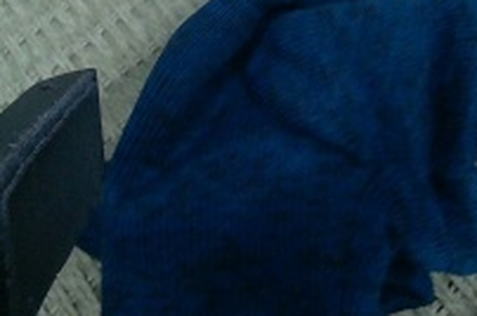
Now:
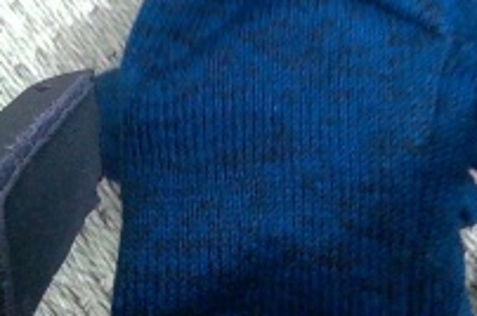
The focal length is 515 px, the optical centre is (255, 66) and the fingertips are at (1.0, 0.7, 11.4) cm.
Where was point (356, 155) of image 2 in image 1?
[289, 267]
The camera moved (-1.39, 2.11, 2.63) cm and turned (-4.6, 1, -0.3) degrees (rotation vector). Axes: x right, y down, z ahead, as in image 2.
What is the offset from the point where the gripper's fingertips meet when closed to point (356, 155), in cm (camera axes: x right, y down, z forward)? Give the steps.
In image 1: (289, 267)
Lens distortion: small
Corrected for the turn = (289, 267) rotated by (4.6, -1, 0.3) degrees = (278, 221)
Disparity in x = 278 - 356 = -78 px
Pixels from centre = 278 - 255 = 23 px
Depth = (focal length × move right - pixels from centre × move ahead) / disparity = (515 × (-1.39) - 23 × 2.63) / (-78) = (-715.85 - 60.49) / (-78) = -776.34 / (-78) = 10.0 cm
Right of the camera = (x - centre x) × depth / focal length = (356 - 255) × 10.0 / 515 = 2.0 cm
Down from the camera = (y - centre y) × depth / focal length = (155 - 66) × 10.0 / 515 = 1.7 cm
Offset = (right, down, depth) - fingertips = (2.0, 1.7, 10.0) - (1.0, 0.7, 11.4) = (1.0, 1.0, -1.4) cm
Would the fingertips close on that exact spot? yes
